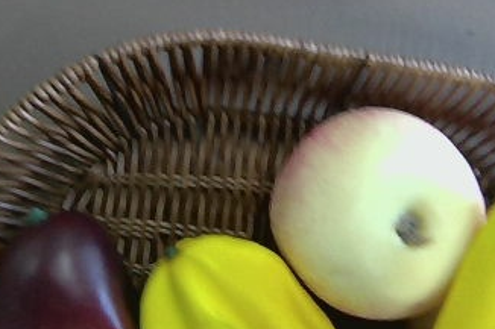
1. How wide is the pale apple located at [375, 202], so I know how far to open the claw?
2.8 in.
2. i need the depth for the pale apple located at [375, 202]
9.9 in.
